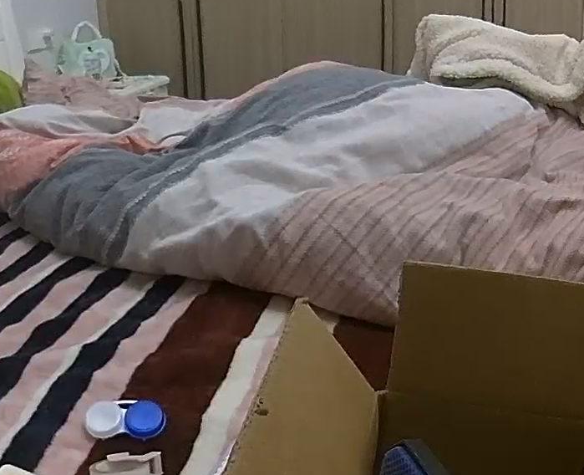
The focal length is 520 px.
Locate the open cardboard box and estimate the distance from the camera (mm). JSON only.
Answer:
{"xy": [479, 450], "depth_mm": 254}

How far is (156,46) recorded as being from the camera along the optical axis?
2.14m

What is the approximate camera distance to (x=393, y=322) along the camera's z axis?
1.593 feet

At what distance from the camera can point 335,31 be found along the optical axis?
1985 mm

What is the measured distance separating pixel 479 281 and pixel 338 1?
1948 millimetres

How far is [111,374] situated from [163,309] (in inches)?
4.85

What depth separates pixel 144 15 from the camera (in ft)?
6.83

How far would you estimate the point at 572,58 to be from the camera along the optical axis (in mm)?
774

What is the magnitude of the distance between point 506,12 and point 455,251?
5.807 ft

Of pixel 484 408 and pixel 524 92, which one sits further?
pixel 524 92

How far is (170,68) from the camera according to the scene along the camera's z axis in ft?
7.14

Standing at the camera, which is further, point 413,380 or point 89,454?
point 89,454

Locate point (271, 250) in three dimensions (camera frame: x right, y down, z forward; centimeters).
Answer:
(-2.1, 1.3, 50.8)

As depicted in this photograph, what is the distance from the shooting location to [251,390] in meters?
0.40

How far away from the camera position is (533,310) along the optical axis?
0.762ft

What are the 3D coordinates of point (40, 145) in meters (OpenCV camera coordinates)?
(-0.348, -0.139, 0.661)

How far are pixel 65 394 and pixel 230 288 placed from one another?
224 mm

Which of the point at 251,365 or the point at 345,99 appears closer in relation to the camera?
the point at 251,365
